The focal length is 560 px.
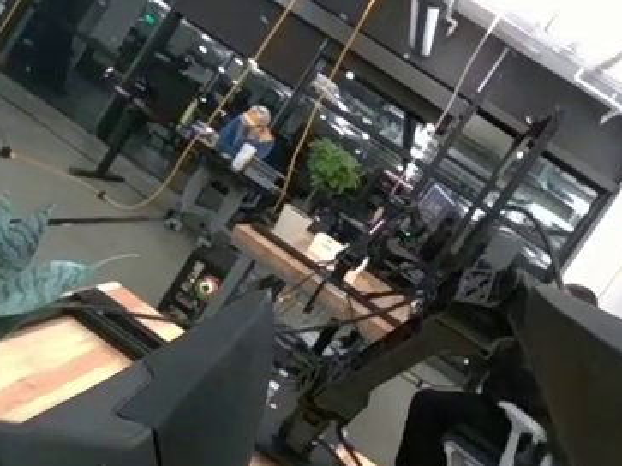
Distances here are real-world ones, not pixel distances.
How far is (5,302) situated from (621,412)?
0.431 m

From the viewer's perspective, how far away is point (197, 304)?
2.725 meters

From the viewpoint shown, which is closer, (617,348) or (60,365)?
(617,348)

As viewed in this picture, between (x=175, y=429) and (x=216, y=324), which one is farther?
(x=216, y=324)

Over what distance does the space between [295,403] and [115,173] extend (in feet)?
14.030

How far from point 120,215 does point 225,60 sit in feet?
4.868

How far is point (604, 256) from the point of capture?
13.865 ft

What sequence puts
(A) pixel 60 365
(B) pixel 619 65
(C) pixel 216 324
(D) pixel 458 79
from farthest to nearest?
(D) pixel 458 79 → (B) pixel 619 65 → (A) pixel 60 365 → (C) pixel 216 324

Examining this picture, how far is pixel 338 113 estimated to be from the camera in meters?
4.530

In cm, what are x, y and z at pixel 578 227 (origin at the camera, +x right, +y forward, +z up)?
(221.4, 444.9, 4.9)

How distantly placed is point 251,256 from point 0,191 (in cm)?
196.2

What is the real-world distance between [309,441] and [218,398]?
74.9cm

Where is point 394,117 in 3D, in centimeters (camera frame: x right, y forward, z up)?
(69.6, 451.7, 95.3)

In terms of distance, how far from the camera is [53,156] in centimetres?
434.6

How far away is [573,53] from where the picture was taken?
4.138 meters

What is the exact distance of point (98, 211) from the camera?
396.1 centimetres

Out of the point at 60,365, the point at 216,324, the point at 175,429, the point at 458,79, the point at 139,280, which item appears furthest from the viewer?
the point at 458,79

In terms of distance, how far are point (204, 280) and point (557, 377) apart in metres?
2.739

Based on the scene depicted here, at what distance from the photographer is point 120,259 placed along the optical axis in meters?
3.438

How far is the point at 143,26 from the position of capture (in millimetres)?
4584

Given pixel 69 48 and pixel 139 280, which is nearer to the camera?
pixel 139 280

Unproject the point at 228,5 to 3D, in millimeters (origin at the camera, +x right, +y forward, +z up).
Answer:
(-671, 4549, 1868)

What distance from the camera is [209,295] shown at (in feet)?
8.906
